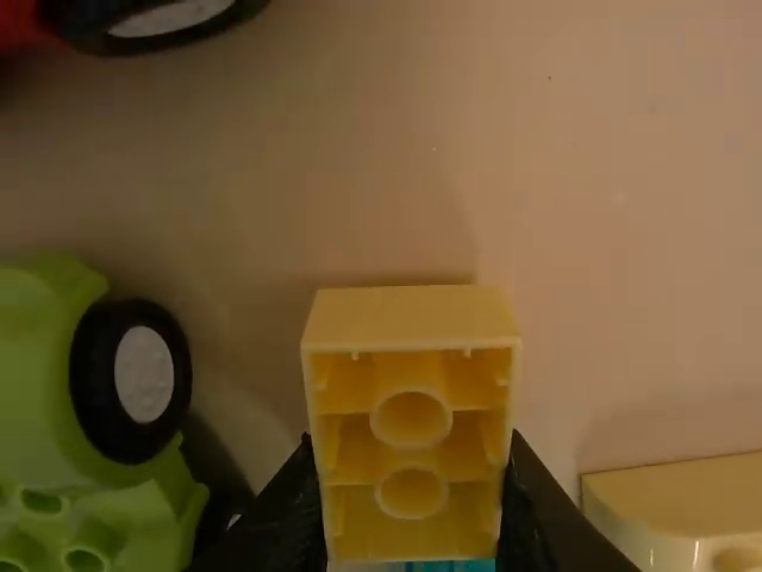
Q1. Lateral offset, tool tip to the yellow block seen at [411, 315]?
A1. right by 3 mm

